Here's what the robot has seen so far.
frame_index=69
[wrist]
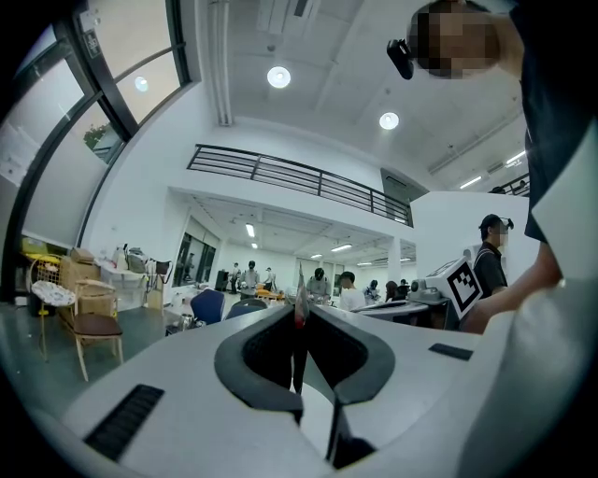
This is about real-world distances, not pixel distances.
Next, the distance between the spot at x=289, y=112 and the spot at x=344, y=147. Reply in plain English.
The estimated distance from the spot at x=344, y=147 to the spot at x=289, y=112 is 2.20 metres.
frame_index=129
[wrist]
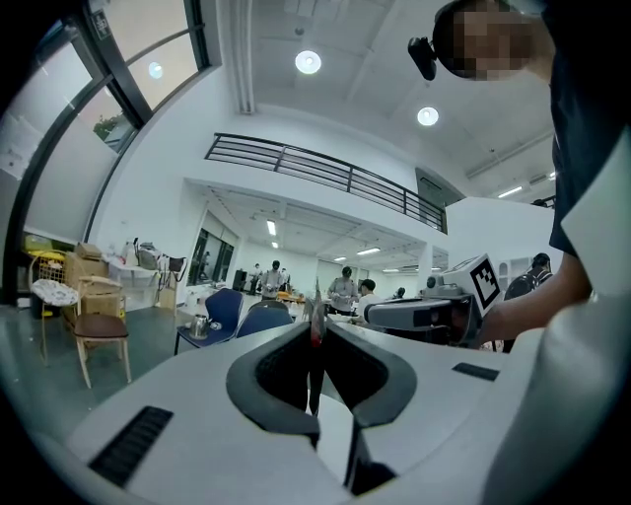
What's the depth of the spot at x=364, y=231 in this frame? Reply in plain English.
The spot at x=364, y=231 is at a depth of 4.14 metres.
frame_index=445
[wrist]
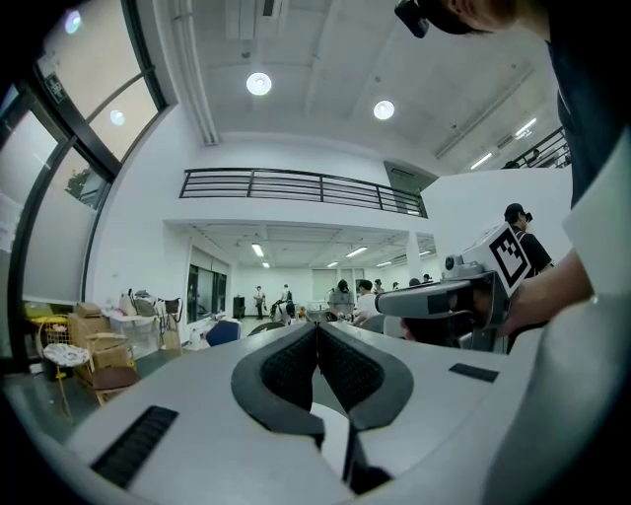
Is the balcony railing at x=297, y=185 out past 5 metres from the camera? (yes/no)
no
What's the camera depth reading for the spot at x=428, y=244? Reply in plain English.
The distance from the camera to the spot at x=428, y=244 is 5.45 metres.
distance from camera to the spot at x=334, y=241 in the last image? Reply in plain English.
The spot at x=334, y=241 in the last image appears at a camera distance of 4.76 metres.
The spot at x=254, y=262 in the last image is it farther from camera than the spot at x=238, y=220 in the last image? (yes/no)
yes
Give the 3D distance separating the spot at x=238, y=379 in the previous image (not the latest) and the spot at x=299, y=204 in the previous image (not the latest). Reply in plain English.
A string stretched from the spot at x=238, y=379 in the previous image (not the latest) to the spot at x=299, y=204 in the previous image (not the latest) would measure 3.09 metres.
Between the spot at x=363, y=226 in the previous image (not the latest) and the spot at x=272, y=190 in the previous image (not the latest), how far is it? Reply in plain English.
The spot at x=363, y=226 in the previous image (not the latest) lies at a distance from the spot at x=272, y=190 in the previous image (not the latest) of about 2.45 metres.
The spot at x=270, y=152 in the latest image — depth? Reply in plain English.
The distance between the lens and the spot at x=270, y=152 in the latest image is 3.72 metres.
